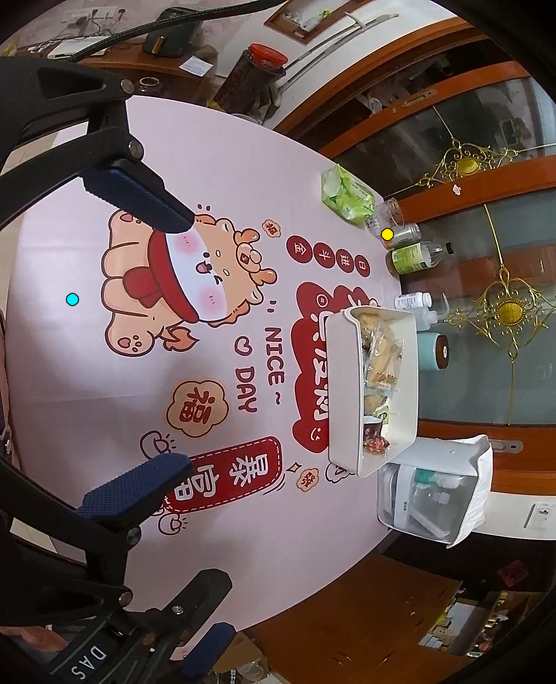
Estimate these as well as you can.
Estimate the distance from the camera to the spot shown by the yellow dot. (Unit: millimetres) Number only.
655
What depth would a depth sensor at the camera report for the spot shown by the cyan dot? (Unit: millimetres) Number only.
263
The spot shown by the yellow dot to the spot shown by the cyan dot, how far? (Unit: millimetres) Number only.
753
